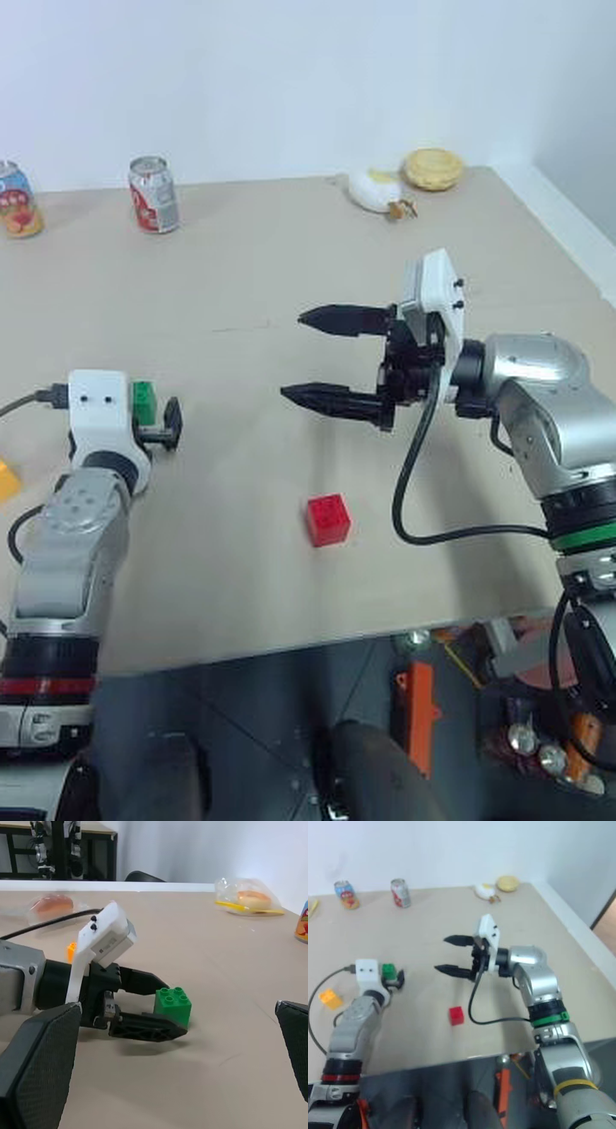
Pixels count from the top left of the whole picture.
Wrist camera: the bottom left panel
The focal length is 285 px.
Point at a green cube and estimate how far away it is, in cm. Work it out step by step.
Position in the image: (174, 1005)
Endpoints: (154, 1003), (190, 1009)
Size in pixels = √((190 − 154)² + (1009 − 1003)²) = 36 px
Actual size ≈ 3.7 cm
Depth = focal length × actual size ÷ size in pixels = 285 × 3.7 ÷ 36 = 29.3 cm
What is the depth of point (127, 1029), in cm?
25.0
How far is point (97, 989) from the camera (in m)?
0.240
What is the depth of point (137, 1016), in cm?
25.1
